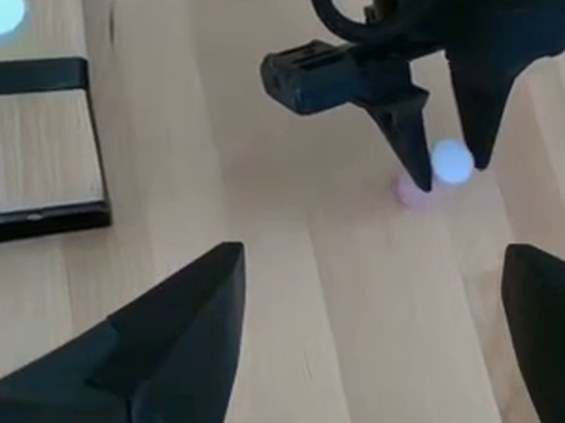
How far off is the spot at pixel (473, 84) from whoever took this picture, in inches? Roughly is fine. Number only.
13
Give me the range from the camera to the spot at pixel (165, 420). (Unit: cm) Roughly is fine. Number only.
7
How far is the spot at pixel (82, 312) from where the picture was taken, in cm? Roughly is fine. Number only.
35
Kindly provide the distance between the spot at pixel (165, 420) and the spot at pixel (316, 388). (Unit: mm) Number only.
303
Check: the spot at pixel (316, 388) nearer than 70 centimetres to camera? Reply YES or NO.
YES
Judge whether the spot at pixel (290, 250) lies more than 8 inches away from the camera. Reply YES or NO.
YES
